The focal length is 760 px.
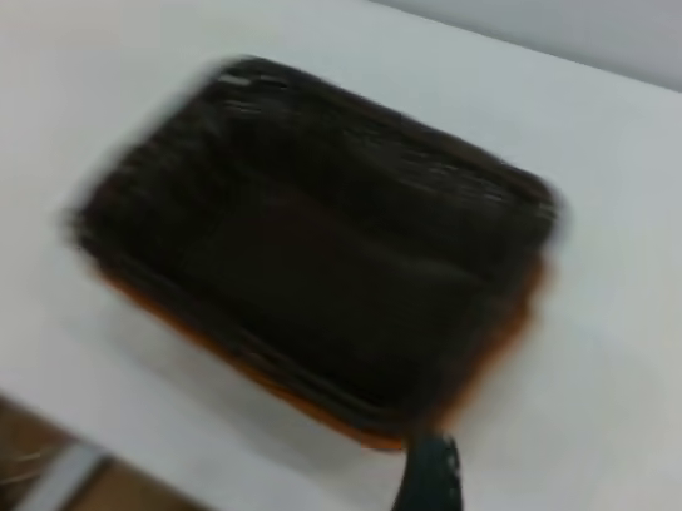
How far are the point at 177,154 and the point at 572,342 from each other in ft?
1.115

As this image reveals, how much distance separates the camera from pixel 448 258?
0.604m

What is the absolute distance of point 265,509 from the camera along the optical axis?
520 mm

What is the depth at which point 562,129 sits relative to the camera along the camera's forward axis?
73.2 cm

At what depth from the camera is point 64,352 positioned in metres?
0.613

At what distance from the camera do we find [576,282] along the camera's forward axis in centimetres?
62.0

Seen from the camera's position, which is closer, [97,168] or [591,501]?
[591,501]

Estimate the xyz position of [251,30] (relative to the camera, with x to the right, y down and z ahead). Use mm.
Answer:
(-100, -251, 862)

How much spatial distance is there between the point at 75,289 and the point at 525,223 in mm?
377

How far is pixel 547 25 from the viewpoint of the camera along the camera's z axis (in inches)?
31.41

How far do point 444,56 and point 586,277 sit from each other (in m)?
0.310

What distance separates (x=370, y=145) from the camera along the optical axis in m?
0.586

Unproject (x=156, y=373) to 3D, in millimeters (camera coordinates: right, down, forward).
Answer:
(-143, 92, 595)

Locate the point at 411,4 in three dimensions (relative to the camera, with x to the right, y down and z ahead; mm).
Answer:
(80, -283, 869)

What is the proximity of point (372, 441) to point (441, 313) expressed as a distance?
0.173 metres

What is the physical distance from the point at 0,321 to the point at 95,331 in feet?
0.271

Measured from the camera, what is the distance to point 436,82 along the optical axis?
0.788 m

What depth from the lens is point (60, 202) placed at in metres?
0.716

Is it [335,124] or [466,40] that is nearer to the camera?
[335,124]

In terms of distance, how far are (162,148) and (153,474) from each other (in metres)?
0.245

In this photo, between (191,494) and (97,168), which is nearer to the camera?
(191,494)
